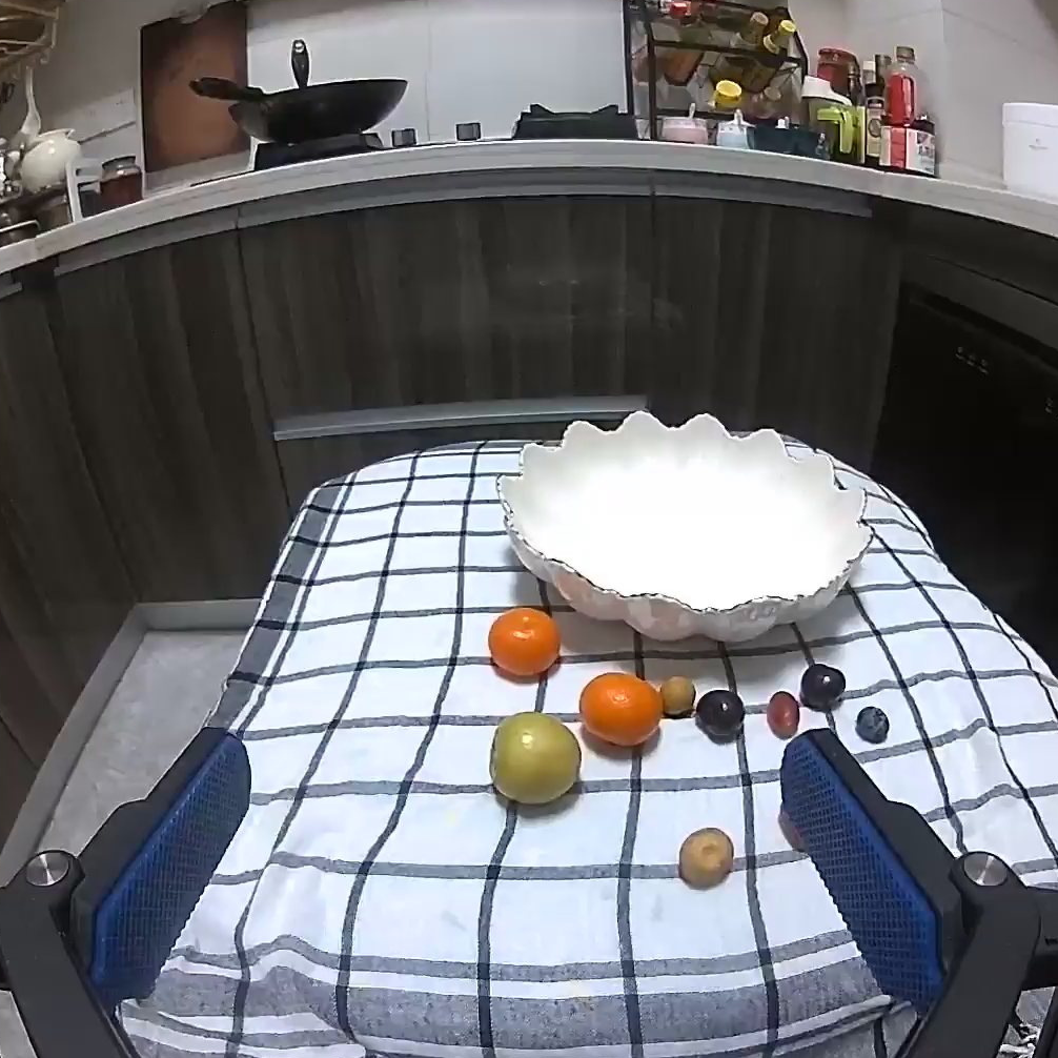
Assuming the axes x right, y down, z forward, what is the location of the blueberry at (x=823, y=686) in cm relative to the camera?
[18.7, 8.3, 35.4]
